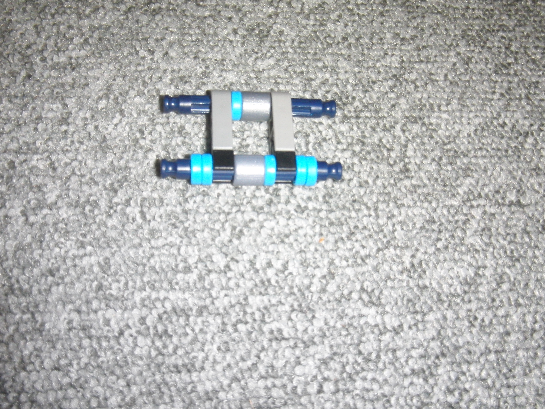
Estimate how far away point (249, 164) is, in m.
0.180
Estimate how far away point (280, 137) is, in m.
0.180
